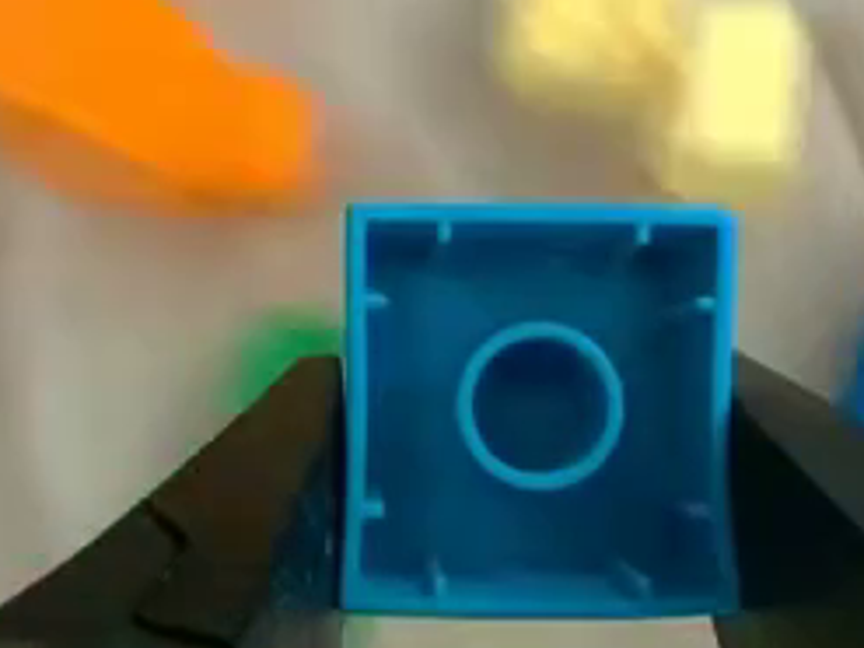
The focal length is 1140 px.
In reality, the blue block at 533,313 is 3.1 cm wide.
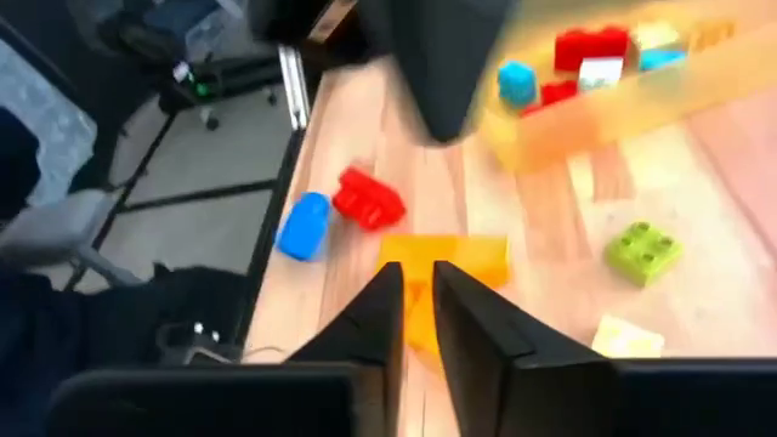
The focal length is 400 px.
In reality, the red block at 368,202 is 3.9 cm wide.
